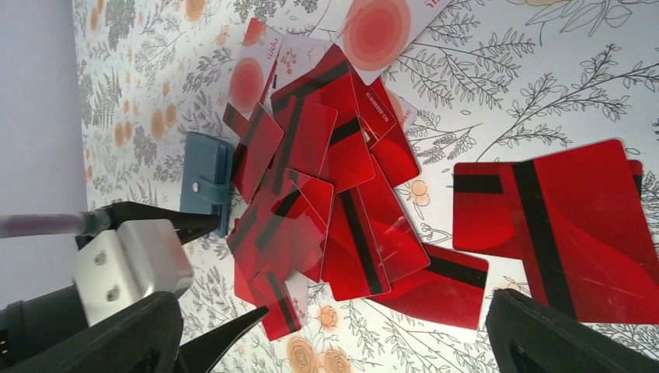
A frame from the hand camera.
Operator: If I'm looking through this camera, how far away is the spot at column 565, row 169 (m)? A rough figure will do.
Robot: Depth: 0.17 metres.
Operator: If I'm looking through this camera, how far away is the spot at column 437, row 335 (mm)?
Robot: About 216 millimetres.
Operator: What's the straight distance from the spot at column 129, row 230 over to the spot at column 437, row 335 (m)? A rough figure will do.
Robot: Approximately 0.19 metres.
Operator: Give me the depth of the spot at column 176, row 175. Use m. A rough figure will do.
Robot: Depth: 0.43 metres.
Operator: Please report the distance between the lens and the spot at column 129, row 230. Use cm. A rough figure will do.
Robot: That's 16 centimetres.
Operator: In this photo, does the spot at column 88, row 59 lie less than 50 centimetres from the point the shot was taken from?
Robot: no
